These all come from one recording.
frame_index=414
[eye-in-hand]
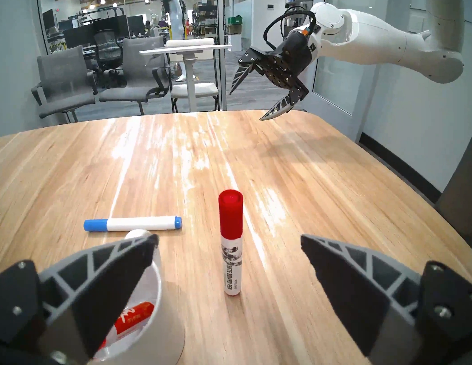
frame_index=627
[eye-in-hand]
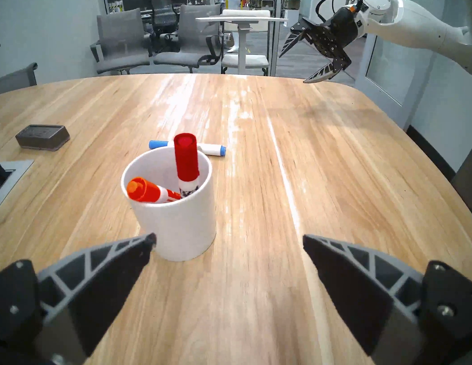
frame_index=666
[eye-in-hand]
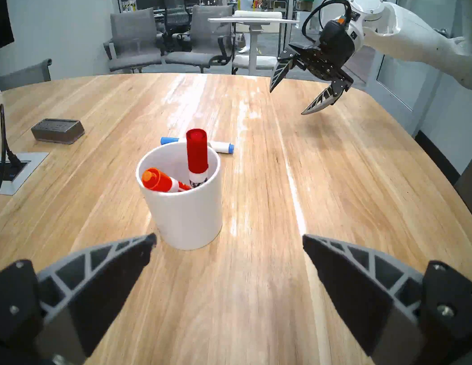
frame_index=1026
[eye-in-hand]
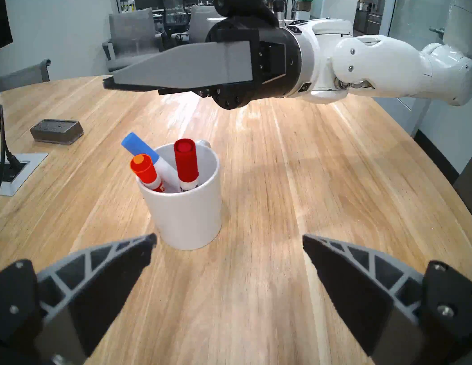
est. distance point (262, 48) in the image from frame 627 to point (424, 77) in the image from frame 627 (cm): 283
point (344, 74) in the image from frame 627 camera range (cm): 307
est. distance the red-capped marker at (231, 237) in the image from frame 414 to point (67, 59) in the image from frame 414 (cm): 249
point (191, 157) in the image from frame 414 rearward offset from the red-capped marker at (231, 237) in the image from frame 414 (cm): 28
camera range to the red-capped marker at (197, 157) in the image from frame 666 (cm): 17
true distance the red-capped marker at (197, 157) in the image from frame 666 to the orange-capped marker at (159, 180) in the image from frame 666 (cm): 4
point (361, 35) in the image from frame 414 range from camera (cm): 40
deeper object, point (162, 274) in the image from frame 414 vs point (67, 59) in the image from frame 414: point (67, 59) in the image from frame 414
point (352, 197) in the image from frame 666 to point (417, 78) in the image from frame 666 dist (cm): 216
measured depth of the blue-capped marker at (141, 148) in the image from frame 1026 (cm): 18
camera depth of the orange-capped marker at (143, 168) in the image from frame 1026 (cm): 17
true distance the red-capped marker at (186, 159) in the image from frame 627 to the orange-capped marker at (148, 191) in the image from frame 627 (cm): 4
